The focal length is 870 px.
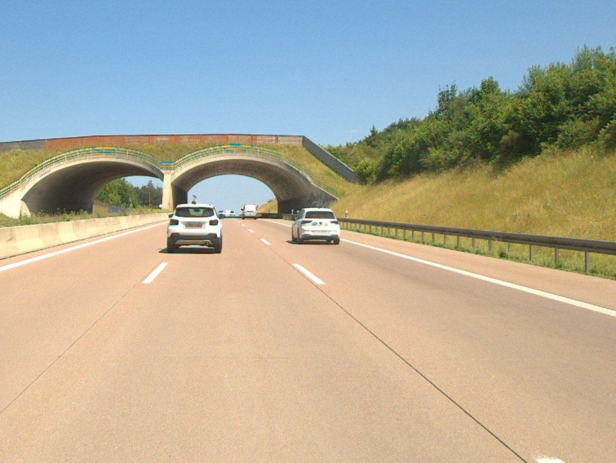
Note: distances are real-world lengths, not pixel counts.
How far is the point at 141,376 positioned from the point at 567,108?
49.8 m

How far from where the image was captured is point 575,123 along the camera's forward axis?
166ft

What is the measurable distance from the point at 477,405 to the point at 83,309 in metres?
7.10

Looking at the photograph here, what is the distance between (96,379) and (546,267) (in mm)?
16991

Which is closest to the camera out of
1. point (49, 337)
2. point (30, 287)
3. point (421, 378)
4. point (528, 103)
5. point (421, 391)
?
point (421, 391)

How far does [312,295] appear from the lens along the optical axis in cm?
1471

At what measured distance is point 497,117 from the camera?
6504 cm

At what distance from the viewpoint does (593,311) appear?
1317 centimetres

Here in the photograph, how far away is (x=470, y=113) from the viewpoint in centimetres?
7369

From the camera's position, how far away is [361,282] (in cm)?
1734

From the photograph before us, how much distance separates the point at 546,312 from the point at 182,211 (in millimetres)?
14716

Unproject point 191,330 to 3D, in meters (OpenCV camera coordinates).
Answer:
(-1.41, 1.14, 10.45)

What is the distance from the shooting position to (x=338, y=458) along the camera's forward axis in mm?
5276

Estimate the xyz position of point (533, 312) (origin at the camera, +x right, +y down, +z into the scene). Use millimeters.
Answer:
(3227, 1106, 12802)

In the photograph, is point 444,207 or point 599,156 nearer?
point 599,156

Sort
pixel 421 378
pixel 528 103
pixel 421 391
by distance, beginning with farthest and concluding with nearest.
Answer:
pixel 528 103, pixel 421 378, pixel 421 391

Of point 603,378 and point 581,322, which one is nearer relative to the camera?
point 603,378

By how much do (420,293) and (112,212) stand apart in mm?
42542

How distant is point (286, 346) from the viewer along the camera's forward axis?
941 cm

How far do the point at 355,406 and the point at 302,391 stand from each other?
1.90 feet

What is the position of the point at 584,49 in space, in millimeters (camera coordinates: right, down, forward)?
(18082, -11365, 58045)

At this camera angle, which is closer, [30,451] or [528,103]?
[30,451]

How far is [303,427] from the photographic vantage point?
19.5ft
